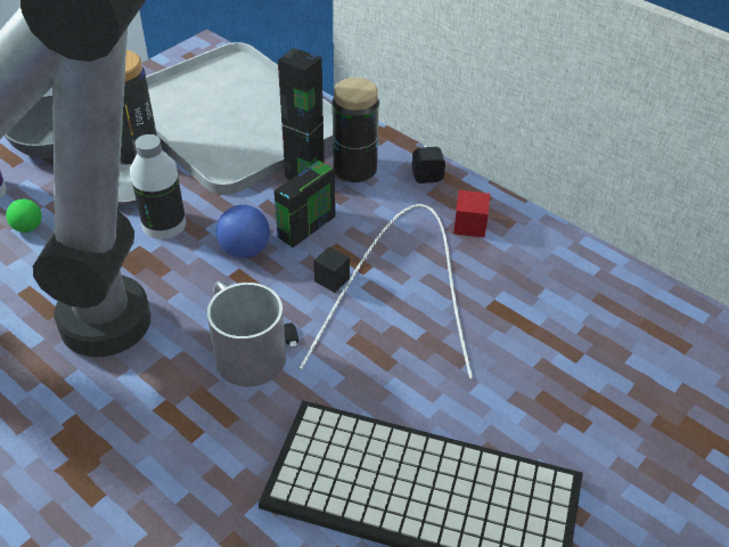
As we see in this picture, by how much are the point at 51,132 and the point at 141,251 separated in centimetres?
29.4

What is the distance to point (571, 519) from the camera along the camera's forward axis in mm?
859

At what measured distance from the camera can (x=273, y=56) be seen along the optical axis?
2868mm

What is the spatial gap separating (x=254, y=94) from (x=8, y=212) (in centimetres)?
42.2

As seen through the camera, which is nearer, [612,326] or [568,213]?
[612,326]

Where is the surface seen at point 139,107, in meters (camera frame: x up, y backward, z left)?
(0.221, -1.180, 0.300)

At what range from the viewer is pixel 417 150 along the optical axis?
1211 millimetres

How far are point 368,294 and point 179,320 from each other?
0.748 feet

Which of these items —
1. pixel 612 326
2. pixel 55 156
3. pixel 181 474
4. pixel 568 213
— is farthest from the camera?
pixel 568 213

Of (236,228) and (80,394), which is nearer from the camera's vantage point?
(80,394)

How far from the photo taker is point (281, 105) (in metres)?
1.141

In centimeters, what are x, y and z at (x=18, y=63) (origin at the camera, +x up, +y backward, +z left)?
(17.7, -74.4, 29.1)

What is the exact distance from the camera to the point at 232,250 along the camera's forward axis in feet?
3.558

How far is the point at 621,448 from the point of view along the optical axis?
932mm

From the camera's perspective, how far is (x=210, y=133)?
1293mm

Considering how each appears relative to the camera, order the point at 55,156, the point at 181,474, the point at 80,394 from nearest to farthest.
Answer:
1. the point at 55,156
2. the point at 181,474
3. the point at 80,394

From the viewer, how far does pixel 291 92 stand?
111.7cm

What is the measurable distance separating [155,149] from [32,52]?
328 millimetres

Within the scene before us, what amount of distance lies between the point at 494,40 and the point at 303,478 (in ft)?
3.021

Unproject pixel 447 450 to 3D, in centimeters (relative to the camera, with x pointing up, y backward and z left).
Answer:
(-18.1, -90.7, -8.5)

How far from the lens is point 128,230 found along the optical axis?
3.179ft

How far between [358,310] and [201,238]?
237 mm
